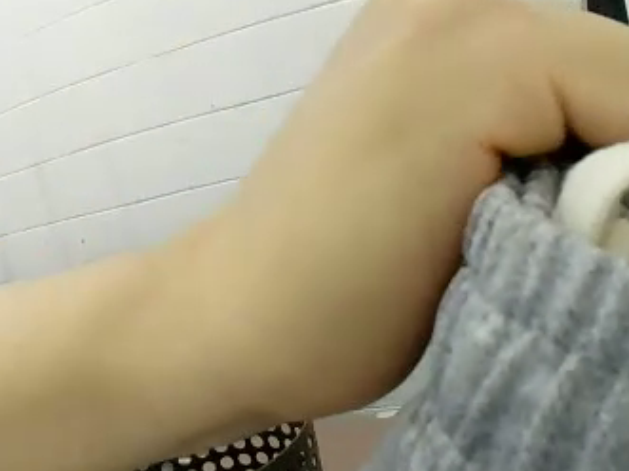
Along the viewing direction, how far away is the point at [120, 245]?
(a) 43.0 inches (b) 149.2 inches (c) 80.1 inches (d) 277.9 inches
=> (c) 80.1 inches
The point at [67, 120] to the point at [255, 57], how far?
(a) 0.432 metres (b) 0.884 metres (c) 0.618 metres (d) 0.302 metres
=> (c) 0.618 metres
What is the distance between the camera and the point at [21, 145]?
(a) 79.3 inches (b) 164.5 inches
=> (a) 79.3 inches
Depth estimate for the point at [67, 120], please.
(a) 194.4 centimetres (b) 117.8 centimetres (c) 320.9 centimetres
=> (a) 194.4 centimetres
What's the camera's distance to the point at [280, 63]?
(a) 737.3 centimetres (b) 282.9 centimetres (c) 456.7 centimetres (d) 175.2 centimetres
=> (d) 175.2 centimetres
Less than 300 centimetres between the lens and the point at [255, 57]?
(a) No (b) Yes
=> (b) Yes
